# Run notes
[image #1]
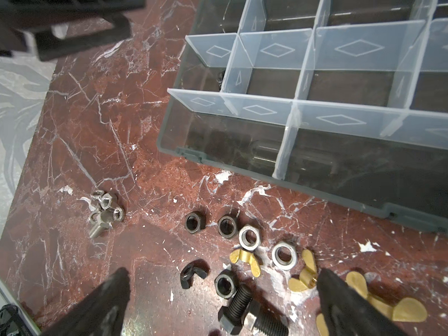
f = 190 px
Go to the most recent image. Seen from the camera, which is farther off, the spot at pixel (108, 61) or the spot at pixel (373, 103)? spot at pixel (108, 61)
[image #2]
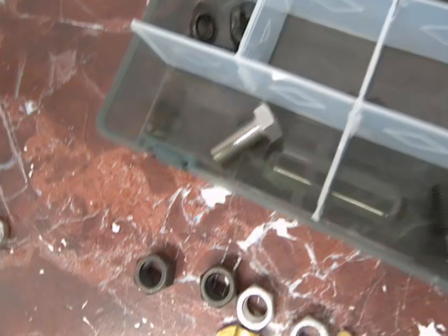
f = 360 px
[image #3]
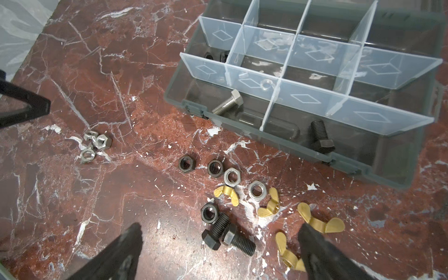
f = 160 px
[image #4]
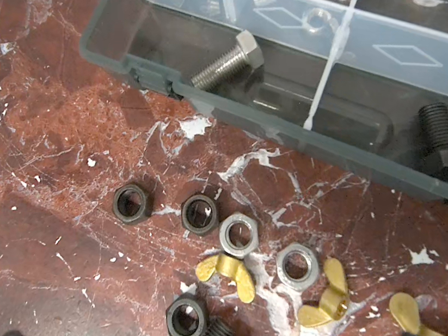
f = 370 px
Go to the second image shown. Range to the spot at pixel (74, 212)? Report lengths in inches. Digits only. 11.4
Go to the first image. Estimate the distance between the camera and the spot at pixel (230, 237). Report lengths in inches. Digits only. 8.4
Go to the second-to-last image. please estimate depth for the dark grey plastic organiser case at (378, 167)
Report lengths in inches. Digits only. 7.6
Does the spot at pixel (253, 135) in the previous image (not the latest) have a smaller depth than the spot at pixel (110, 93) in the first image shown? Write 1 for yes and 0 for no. 1
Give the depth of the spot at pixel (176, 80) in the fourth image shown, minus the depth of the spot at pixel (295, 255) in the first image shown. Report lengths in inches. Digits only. 1.1
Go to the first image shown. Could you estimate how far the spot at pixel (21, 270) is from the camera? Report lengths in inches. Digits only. 15.6
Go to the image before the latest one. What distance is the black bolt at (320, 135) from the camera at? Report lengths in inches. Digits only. 8.0
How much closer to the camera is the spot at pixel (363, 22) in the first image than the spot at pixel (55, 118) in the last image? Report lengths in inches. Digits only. 2.7
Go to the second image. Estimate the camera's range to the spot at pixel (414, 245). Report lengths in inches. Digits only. 8.7
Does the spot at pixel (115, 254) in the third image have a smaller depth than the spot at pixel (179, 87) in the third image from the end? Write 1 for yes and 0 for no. 1
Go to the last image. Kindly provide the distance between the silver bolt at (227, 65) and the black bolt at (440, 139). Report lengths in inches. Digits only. 5.2
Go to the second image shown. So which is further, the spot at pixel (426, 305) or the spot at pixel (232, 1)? spot at pixel (232, 1)
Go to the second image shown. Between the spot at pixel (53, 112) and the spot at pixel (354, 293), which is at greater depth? spot at pixel (53, 112)
